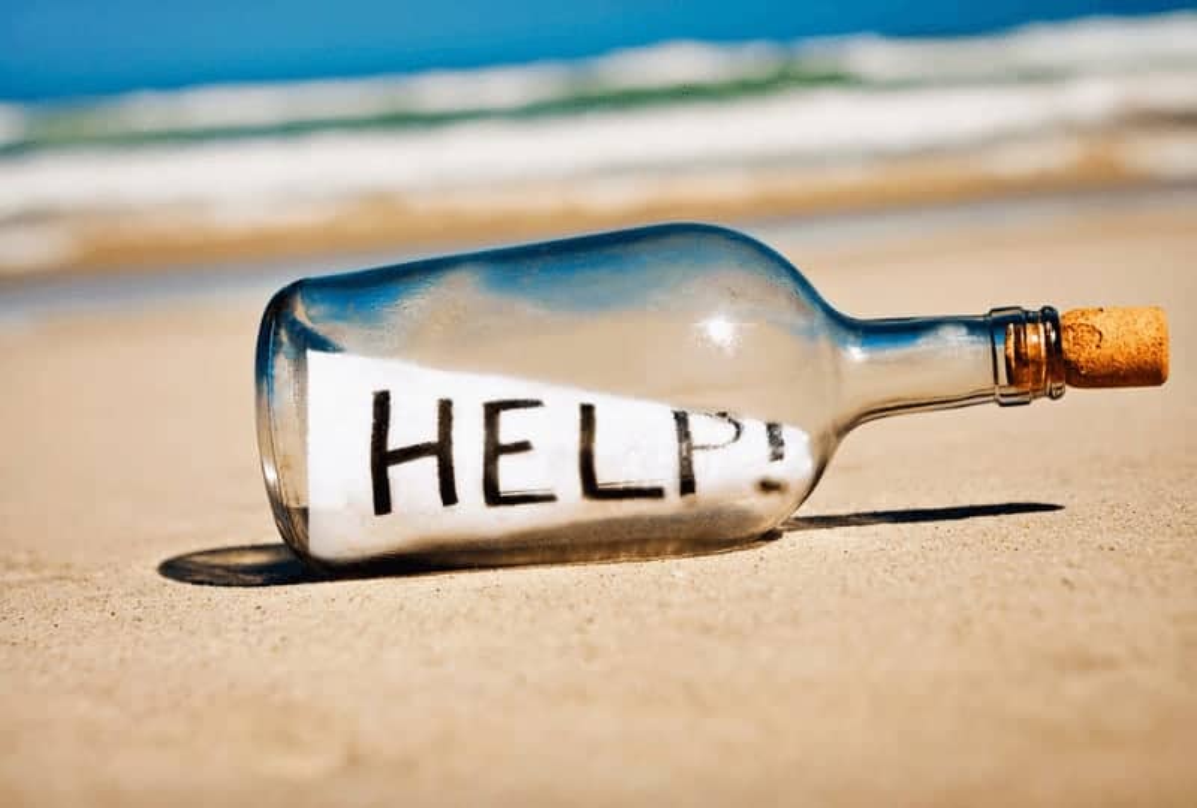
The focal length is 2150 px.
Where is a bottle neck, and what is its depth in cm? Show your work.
Position in the image: (949, 362)
Edge pixels: (843, 374), (1061, 349)
Span in the image = sqrt((1061 - 843)^2 + (374 - 349)^2) = 219 px
True span ≈ 6.6 cm
Distance from the camera = focal length * true span / span in the image = 2150 * 6.6 / 219 = 64.8 cm
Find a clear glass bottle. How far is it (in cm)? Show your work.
Position in the image: (593, 398)
Edge pixels: (258, 428), (1060, 350)
Span in the image = sqrt((1060 - 258)^2 + (428 - 350)^2) = 806 px
True span ≈ 23.8 cm
Distance from the camera = focal length * true span / span in the image = 2150 * 23.8 / 806 = 63.5 cm
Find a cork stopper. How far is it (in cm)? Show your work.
Position in the image: (1115, 347)
Edge pixels: (1063, 346), (1167, 347)
Span in the image = sqrt((1167 - 1063)^2 + (347 - 346)^2) = 104 px
True span ≈ 3.1 cm
Distance from the camera = focal length * true span / span in the image = 2150 * 3.1 / 104 = 64.1 cm
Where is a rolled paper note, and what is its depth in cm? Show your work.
Position in the image: (527, 464)
Edge pixels: (311, 451), (810, 478)
Span in the image = sqrt((810 - 311)^2 + (478 - 451)^2) = 500 px
True span ≈ 14.6 cm
Distance from the camera = focal length * true span / span in the image = 2150 * 14.6 / 500 = 62.8 cm
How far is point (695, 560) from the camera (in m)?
0.649
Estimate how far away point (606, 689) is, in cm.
55.1
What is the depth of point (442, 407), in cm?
63.0
